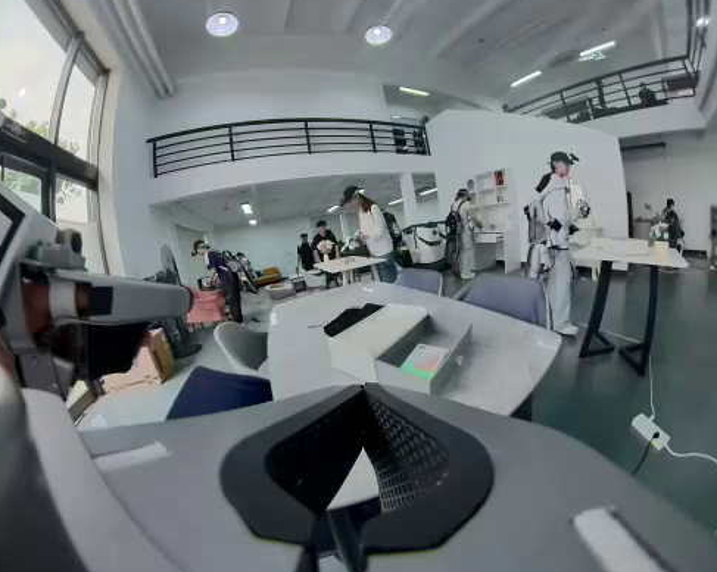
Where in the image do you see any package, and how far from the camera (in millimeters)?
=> 424,362, 429mm
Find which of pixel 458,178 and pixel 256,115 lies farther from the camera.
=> pixel 458,178
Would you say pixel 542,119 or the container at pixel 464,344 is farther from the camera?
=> pixel 542,119
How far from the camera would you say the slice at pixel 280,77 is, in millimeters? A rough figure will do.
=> I don't see any slice in this image.
